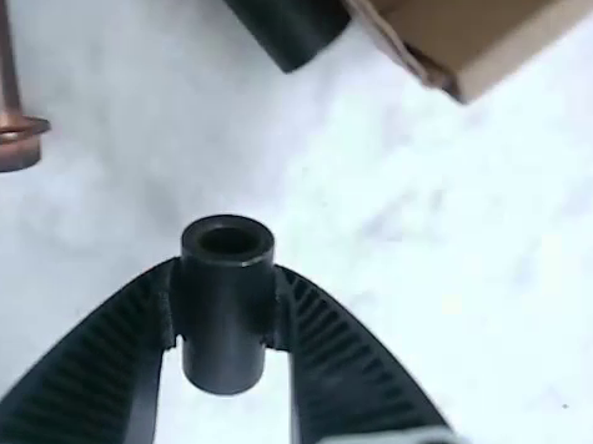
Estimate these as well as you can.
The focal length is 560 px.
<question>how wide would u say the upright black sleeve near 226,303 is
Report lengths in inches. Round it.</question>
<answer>Just about 1 in.</answer>
